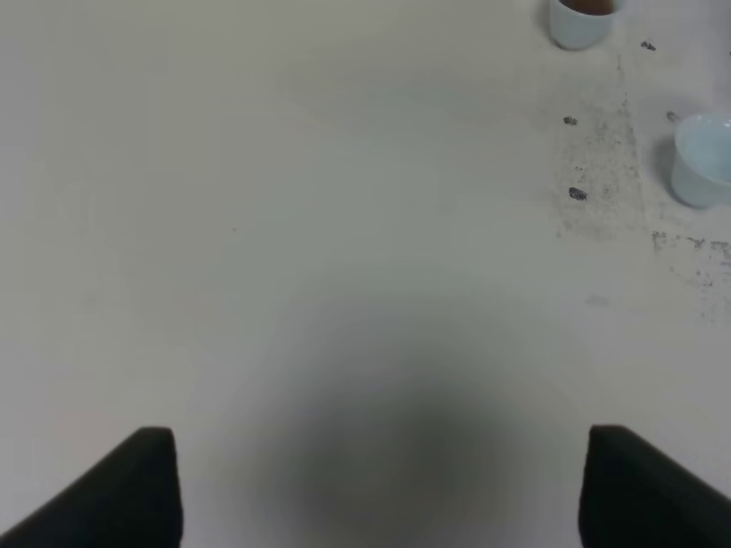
how far past the surface at 369,359 is the surface at 402,184, depth-wise
(Unit: centimeters) Round it.
=> 6 centimetres
how far past the surface at 289,514 is the surface at 15,131, depth-wise
(Unit: centimeters) Round it.
=> 10 centimetres
how far past the surface at 146,411 is the surface at 75,65, depth-wise
(Unit: centimeters) Round it.
=> 11 centimetres
Need depth of the bench at 343,228 from the camera. (Unit: centimeters) Round it.
=> 38 centimetres
Please compute the straight-line distance between the surface at 289,514 and the bench at 343,228. (Unit: centimeters) Round it.
=> 16 centimetres
